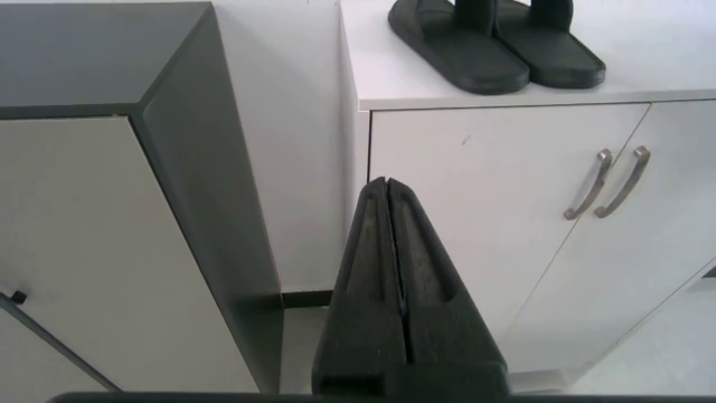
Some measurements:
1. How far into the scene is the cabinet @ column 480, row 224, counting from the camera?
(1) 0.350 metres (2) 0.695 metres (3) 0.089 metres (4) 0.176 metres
(1) 0.350 metres
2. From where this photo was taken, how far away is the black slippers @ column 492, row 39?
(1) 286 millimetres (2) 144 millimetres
(1) 286 millimetres
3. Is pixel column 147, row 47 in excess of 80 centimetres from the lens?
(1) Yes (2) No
(2) No
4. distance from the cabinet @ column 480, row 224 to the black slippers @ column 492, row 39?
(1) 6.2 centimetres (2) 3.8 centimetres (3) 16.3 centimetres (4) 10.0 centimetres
(3) 16.3 centimetres
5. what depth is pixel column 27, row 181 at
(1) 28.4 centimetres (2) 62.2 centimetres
(1) 28.4 centimetres
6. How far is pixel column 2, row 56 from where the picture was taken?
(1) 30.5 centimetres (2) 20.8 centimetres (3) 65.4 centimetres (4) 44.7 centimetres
(1) 30.5 centimetres
